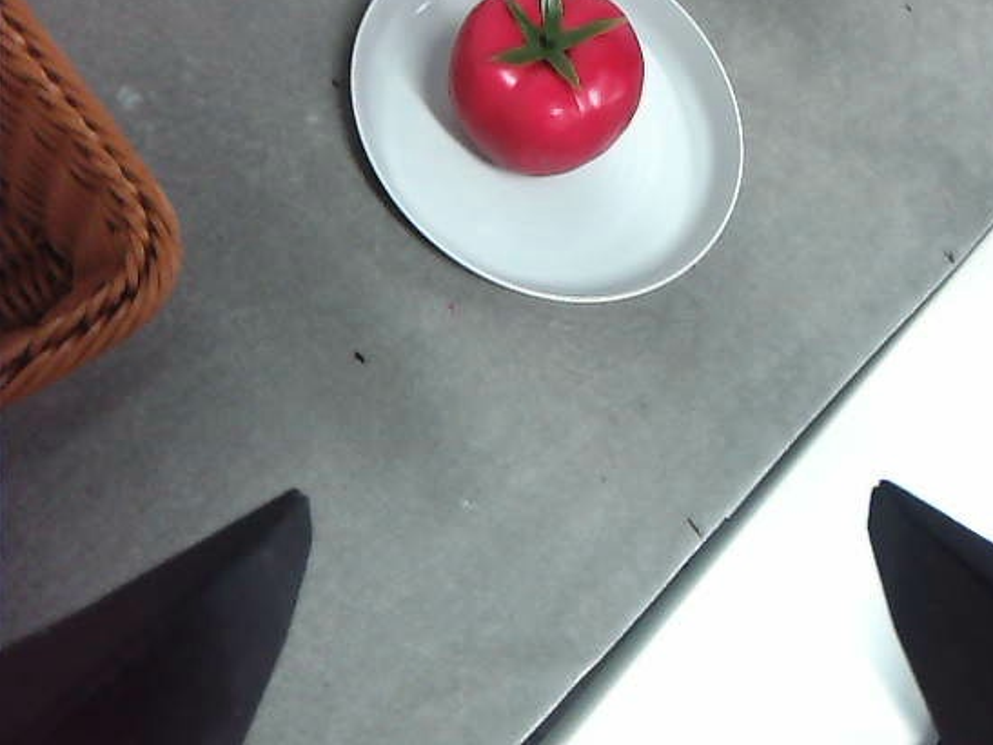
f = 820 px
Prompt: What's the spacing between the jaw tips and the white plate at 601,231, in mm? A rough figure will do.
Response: I estimate 271 mm.

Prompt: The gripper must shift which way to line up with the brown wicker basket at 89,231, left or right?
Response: Going by the photo, left.

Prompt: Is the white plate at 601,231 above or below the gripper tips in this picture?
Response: The white plate at 601,231 appears above the gripper tips in the picture.

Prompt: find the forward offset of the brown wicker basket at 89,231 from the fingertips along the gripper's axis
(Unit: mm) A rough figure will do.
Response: 159 mm forward.

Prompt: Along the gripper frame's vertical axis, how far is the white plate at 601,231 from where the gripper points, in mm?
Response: Move the gripper 30 mm down.

